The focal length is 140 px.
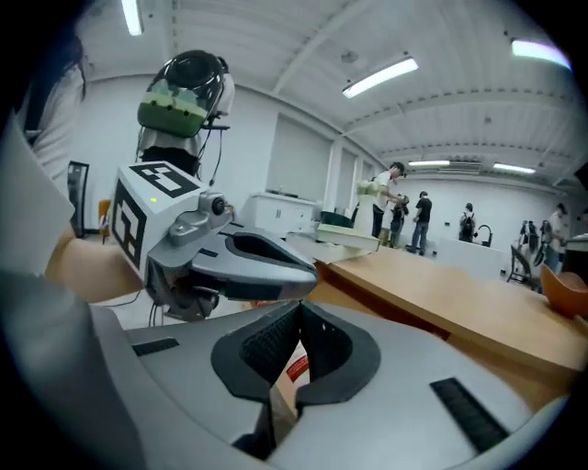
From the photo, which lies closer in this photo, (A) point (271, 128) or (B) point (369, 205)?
(B) point (369, 205)

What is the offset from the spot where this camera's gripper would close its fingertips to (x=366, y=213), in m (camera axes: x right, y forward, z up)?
(0.310, 0.499, 0.148)

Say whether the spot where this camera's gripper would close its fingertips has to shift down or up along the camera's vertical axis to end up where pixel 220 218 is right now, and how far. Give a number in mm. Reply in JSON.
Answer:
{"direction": "up", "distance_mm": 68}

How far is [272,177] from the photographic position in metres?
2.511

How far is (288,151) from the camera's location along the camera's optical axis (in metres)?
2.541

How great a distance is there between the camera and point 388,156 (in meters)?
3.449

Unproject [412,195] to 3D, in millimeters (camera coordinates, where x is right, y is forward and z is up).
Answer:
(3809, 3875, 1291)

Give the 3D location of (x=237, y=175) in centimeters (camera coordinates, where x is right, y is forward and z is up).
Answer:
(-104.1, 207.7, 96.1)

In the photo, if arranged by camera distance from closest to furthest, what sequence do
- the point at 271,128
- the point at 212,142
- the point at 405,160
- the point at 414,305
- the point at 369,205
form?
the point at 414,305 → the point at 369,205 → the point at 212,142 → the point at 271,128 → the point at 405,160

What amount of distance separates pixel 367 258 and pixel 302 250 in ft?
0.636

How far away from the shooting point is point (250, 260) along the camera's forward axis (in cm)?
9.8

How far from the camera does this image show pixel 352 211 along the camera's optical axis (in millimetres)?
3850

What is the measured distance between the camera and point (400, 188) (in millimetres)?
4238

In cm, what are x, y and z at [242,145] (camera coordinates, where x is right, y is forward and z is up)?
(-97.7, 198.9, 148.0)

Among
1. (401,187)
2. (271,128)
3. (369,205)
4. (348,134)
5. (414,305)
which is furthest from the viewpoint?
(401,187)

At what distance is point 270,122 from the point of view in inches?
83.34

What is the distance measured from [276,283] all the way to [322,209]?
3353mm

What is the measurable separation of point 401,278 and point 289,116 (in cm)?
319.7

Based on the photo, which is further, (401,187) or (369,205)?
(401,187)

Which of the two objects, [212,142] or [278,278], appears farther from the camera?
[212,142]

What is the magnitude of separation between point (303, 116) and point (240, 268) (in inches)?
134.62

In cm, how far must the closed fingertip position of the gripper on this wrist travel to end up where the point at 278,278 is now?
2.6

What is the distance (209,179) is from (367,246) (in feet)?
7.821

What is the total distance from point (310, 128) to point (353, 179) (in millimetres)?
1828

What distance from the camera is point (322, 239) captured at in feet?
1.122

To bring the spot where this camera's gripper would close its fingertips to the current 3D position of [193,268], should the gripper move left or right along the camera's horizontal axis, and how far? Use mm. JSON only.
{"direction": "left", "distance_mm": 61}

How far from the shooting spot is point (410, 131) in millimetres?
2244
